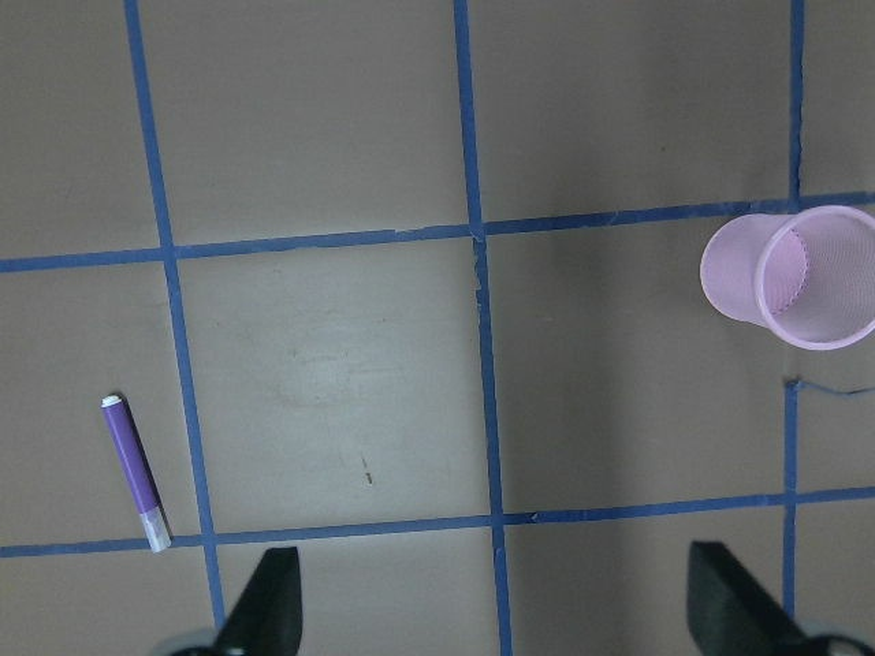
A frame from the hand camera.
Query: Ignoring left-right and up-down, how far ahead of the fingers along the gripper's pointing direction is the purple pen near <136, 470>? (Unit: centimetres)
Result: Still 34.0 cm.
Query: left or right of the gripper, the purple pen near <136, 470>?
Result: Left, as far as I can tell.
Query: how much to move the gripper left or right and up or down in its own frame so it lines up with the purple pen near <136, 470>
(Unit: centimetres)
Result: Shift 26.1 cm left and 9.5 cm down.
